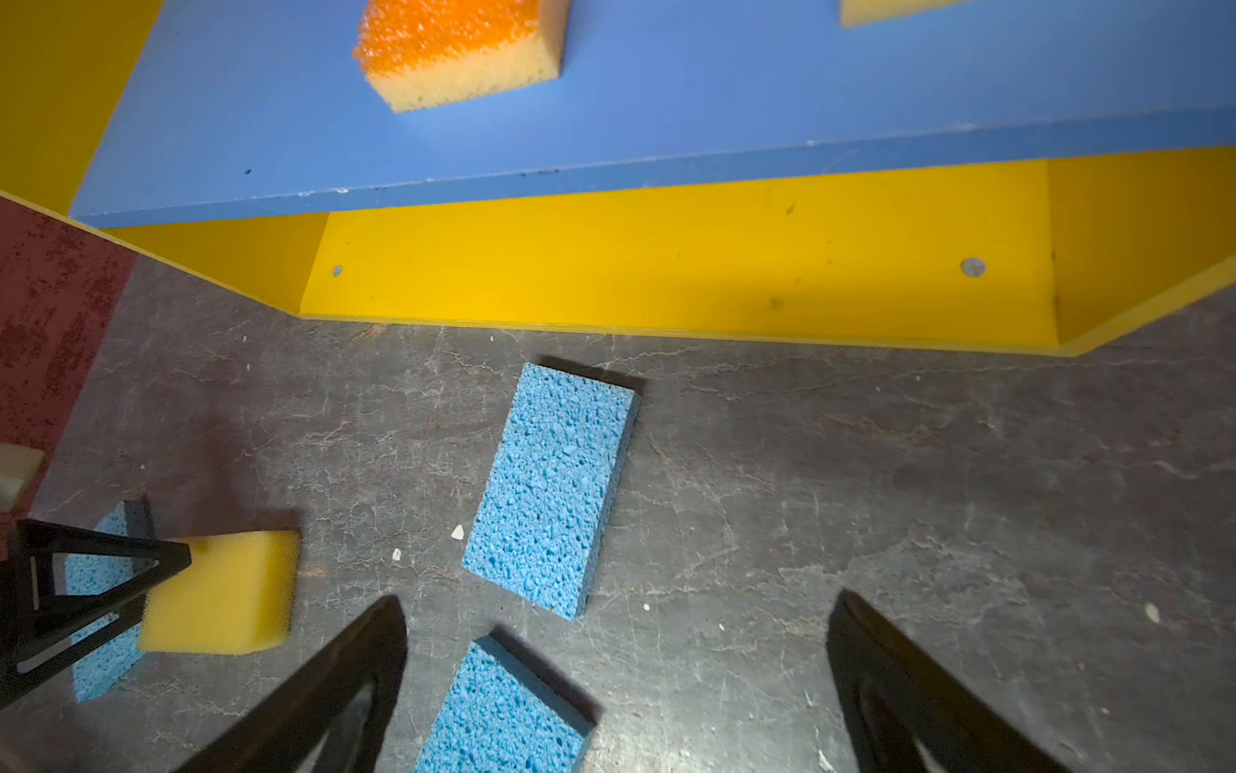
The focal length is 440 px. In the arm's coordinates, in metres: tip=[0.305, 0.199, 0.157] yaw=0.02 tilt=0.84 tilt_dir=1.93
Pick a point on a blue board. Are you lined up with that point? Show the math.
Blue board: at (697, 89)
Going straight down, the gripper lands at: (704, 568)
Error right in the picture: about 0.029 m
Error up in the picture: about 0.128 m
Picture right, in the arm's axes = (cos(yaw), sin(yaw)) = (cos(0.02), sin(0.02)) = (1.000, 0.020)
Picture up, in the arm's axes = (-sin(yaw), cos(yaw)) = (-0.020, 1.000)
Move = error right * picture right + error up * picture up = 0.029 * (1.000, 0.020) + 0.128 * (-0.020, 1.000) = (0.026, 0.129) m
New position = tip + move = (0.305, 0.199) + (0.026, 0.129) = (0.331, 0.328) m
Distance to move = sqrt(0.026^2 + 0.129^2) = 0.132 m
Lined up (within 0.02 m)? 0.132 >= 0.02, so no
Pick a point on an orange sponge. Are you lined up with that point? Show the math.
Orange sponge: at (440, 52)
Going straight down, the gripper lands at: (704, 568)
Error right in the picture: about -0.049 m
Error up in the picture: about 0.156 m
Picture right, in the arm's axes = (cos(yaw), sin(yaw)) = (cos(0.02), sin(0.02)) = (1.000, 0.020)
Picture up, in the arm's axes = (-sin(yaw), cos(yaw)) = (-0.020, 1.000)
Move = error right * picture right + error up * picture up = -0.049 * (1.000, 0.020) + 0.156 * (-0.020, 1.000) = (-0.052, 0.155) m
New position = tip + move = (0.305, 0.199) + (-0.052, 0.155) = (0.253, 0.354) m
Distance to move = sqrt((-0.052)^2 + 0.155^2) = 0.163 m
Lined up (within 0.02 m)? 0.163 >= 0.02, so no
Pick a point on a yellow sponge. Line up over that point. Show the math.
Yellow sponge: at (221, 610)
Going straight down, the gripper lands at: (704, 568)
Error right in the picture: about -0.313 m
Error up in the picture: about -0.029 m
Picture right, in the arm's axes = (cos(yaw), sin(yaw)) = (cos(0.02), sin(0.02)) = (1.000, 0.020)
Picture up, in the arm's axes = (-sin(yaw), cos(yaw)) = (-0.020, 1.000)
Move = error right * picture right + error up * picture up = -0.313 * (1.000, 0.020) + (-0.029) * (-0.020, 1.000) = (-0.312, -0.035) m
New position = tip + move = (0.305, 0.199) + (-0.312, -0.035) = (-0.007, 0.164) m
Distance to move = sqrt((-0.312)^2 + (-0.035)^2) = 0.314 m
Lined up to begin with (within 0.02 m)? 0.314 >= 0.02, so no
